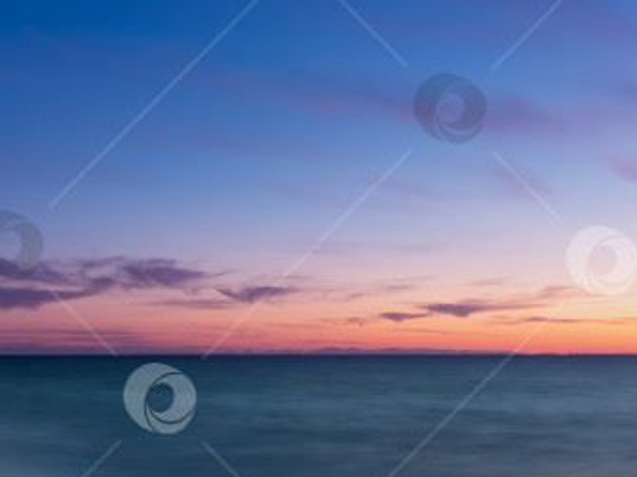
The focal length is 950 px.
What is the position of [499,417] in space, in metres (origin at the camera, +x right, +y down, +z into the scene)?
(8.52, 8.54, 45.05)

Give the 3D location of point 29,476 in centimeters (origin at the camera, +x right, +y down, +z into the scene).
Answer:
(-701, 579, 2238)

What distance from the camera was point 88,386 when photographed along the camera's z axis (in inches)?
2994

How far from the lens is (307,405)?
54.0 metres

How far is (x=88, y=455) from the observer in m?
28.1

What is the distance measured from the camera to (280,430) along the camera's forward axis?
3908cm

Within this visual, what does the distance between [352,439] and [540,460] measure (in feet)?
28.4

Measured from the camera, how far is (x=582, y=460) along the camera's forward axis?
29096 millimetres

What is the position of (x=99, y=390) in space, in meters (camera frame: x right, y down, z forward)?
(-16.74, 11.70, 71.11)

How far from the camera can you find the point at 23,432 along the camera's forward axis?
36.3m

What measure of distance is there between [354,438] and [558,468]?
10.6m

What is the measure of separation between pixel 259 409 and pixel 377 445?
1887 centimetres

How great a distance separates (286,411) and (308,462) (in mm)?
22241

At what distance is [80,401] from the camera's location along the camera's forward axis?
184ft

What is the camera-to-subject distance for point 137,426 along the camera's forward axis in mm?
38363

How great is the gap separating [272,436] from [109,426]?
291 inches

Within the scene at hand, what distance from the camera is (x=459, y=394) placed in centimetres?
7032
